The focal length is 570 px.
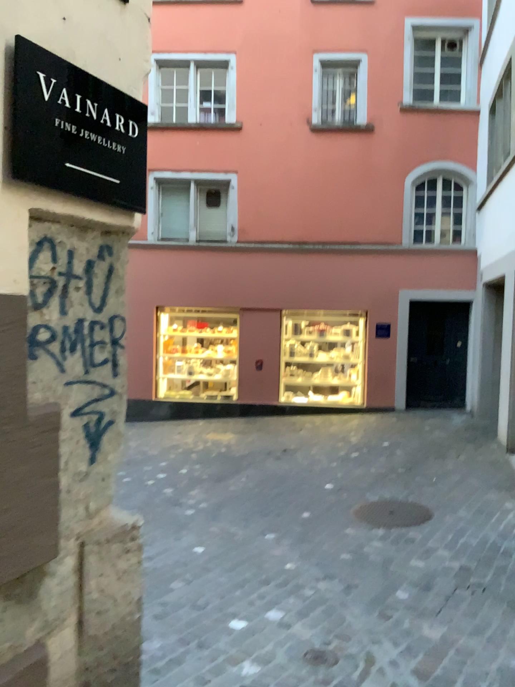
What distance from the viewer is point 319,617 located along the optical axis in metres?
3.32

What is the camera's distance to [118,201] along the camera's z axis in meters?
2.01

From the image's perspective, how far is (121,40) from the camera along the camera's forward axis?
2.03m

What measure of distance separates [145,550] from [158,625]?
4.21 ft

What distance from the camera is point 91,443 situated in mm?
2082

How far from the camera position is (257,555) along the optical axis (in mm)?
4281

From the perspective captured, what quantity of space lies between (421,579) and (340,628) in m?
0.92

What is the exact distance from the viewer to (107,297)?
6.91ft

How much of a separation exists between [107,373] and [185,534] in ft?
9.95

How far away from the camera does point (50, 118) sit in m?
1.71

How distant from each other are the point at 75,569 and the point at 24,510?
1.23 feet

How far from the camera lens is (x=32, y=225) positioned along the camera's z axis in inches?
69.8

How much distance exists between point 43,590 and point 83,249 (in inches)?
44.9

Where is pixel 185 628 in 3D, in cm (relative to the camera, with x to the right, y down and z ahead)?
(-39, 159, 312)

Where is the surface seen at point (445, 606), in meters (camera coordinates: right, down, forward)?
(1.15, 1.64, 3.48)

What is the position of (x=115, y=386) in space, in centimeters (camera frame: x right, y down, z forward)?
(-54, 19, 218)

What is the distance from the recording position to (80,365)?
6.60 feet
